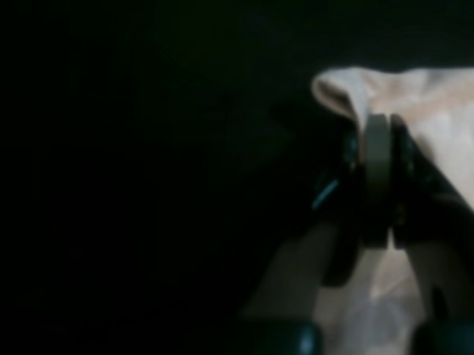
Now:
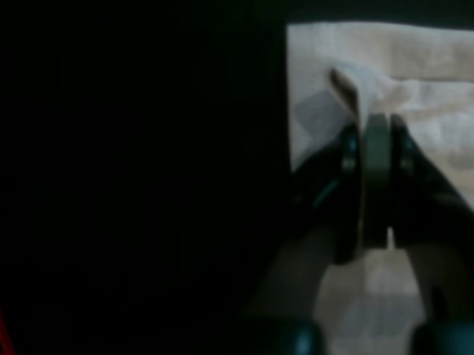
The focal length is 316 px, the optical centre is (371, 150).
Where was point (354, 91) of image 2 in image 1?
moved
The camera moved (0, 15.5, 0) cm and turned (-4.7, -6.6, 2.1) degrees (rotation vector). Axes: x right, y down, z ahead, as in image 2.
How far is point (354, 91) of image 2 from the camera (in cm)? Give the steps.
In image 1: it moved, so can't triangulate
Depth by eye ~ 12.4 cm
